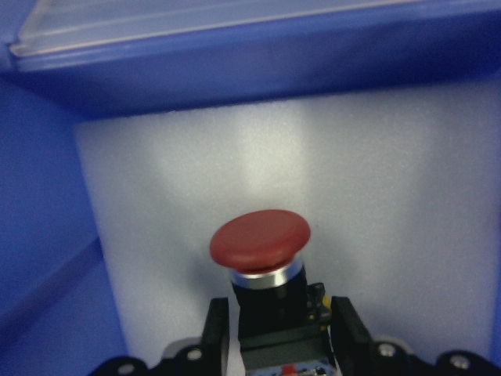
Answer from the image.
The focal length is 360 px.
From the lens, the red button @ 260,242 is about 130 mm away.
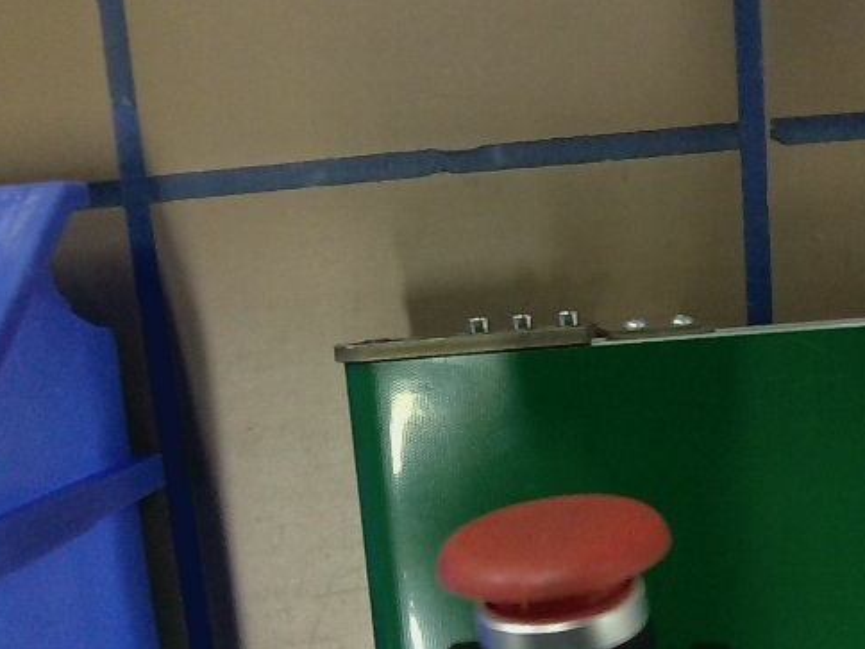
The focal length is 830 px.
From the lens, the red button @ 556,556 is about 145 mm away.
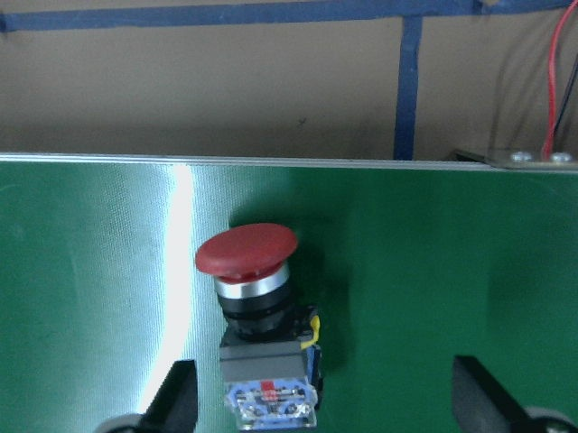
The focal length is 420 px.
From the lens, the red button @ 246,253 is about 150 mm away.
